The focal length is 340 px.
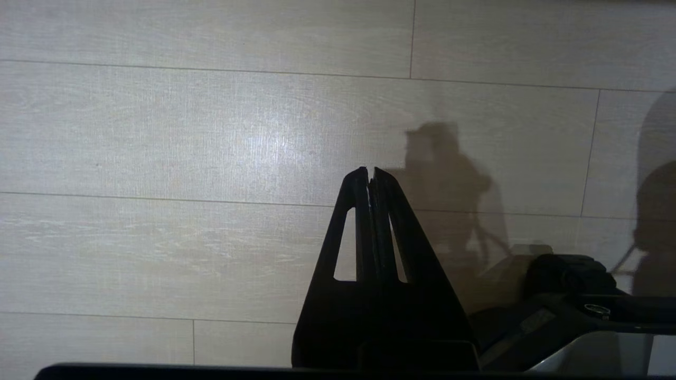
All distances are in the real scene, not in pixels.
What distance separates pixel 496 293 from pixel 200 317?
483 millimetres

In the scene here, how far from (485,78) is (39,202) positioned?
0.710 metres

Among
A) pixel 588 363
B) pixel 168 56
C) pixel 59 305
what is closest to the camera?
pixel 588 363

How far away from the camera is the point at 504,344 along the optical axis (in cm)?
34.9

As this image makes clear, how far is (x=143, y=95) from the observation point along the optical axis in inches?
19.95

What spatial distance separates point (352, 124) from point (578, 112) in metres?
0.343

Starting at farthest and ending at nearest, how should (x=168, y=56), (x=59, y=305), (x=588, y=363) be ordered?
(x=59, y=305), (x=168, y=56), (x=588, y=363)

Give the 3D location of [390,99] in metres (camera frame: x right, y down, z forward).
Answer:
(0.076, -0.138, 0.512)

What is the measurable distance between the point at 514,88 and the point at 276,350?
1.831 feet

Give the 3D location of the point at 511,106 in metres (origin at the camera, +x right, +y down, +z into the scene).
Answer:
(0.259, -0.128, 0.515)

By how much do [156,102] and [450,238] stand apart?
19.51 inches

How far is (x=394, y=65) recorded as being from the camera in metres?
0.505

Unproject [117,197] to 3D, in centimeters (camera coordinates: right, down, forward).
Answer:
(-34.4, 0.9, 52.7)

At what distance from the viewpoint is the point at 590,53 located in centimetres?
50.3

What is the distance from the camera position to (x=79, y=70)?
1.642 feet

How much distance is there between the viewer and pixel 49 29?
1.615 ft

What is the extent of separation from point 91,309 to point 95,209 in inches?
6.61

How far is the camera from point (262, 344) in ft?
1.847

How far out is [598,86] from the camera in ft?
1.676

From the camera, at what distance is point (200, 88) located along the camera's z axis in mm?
506

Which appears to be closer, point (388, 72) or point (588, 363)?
point (588, 363)

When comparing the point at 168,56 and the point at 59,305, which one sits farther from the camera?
the point at 59,305
